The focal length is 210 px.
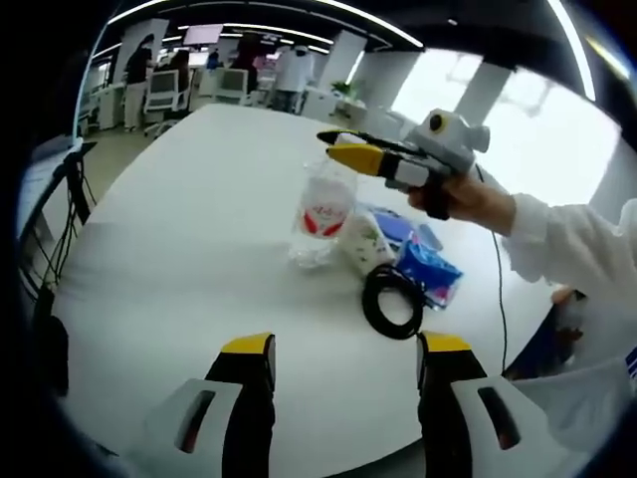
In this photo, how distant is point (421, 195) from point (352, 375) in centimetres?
23.9

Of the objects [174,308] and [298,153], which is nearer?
[174,308]

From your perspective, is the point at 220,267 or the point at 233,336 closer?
the point at 233,336

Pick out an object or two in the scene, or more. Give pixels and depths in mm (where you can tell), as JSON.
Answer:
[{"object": "blue tissue pack", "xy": [428, 269], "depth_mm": 346}, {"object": "coiled black cable", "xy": [391, 304]}, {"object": "white table", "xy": [189, 239], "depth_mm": 239}, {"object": "clear water bottle", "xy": [320, 214]}]

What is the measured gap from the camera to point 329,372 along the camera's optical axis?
19.9 cm

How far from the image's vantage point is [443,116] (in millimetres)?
192

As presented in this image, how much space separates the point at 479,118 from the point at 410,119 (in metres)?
1.464

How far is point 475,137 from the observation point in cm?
18.6

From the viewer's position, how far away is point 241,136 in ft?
1.686

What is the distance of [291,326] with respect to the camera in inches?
8.76

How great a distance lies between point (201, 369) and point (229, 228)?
0.661 feet

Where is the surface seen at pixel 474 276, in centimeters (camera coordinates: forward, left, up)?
(45.9, -34.6, -7.8)

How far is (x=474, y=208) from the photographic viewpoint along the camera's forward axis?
0.756ft

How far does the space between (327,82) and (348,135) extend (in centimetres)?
569.8

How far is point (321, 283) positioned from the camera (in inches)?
11.08

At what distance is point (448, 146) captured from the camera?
0.195 meters

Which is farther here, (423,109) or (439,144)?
(423,109)

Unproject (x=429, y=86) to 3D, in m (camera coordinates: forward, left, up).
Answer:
(2.786, -1.657, 2.932)
